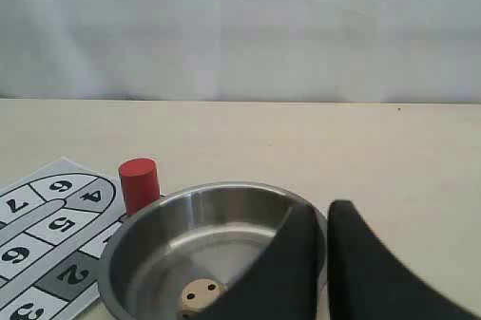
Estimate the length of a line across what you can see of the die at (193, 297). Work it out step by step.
Real size ~ 3.1 cm
Edges: (179, 307), (216, 282)
Apparent size = sqrt((216 - 179)**2 + (307 - 282)**2) = 45 px
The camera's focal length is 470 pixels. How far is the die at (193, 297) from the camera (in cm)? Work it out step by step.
Depth = focal length * real size / apparent size = 470 * 3.1 / 45 = 32.4 cm
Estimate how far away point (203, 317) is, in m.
0.066
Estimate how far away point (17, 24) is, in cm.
68.3
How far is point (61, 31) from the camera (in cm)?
68.8
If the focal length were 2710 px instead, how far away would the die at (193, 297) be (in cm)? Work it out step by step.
Depth = focal length * real size / apparent size = 2710 * 3.1 / 45 = 186.7 cm
